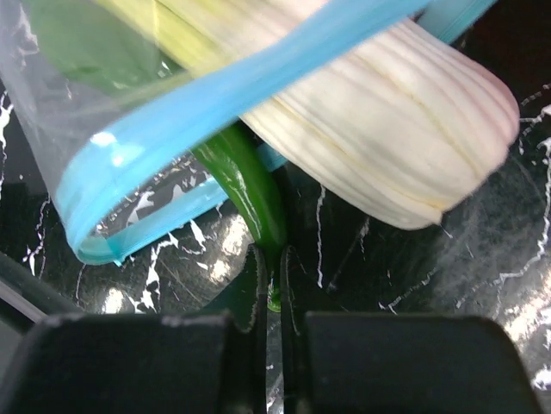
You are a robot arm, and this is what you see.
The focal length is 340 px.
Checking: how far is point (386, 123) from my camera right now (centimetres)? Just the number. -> 10.1
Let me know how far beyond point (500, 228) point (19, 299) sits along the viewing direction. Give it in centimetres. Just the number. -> 8.0
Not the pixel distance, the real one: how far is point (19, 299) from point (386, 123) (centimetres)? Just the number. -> 23.7
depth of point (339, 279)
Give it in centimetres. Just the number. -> 14.8
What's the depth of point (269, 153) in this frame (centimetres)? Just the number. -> 14.8
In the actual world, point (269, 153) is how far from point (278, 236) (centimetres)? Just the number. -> 3.7
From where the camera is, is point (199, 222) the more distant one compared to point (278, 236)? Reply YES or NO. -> YES
